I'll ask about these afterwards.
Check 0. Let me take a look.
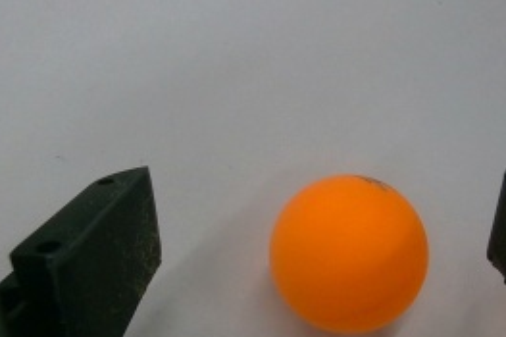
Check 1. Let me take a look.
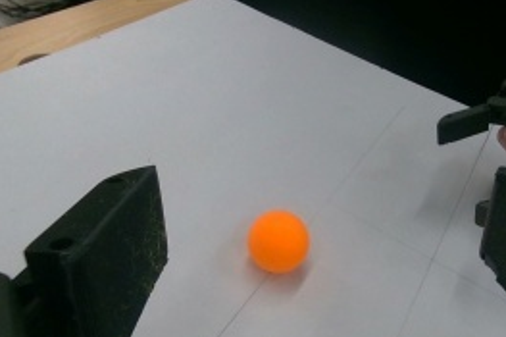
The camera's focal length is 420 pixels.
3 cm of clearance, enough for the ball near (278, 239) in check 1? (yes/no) no
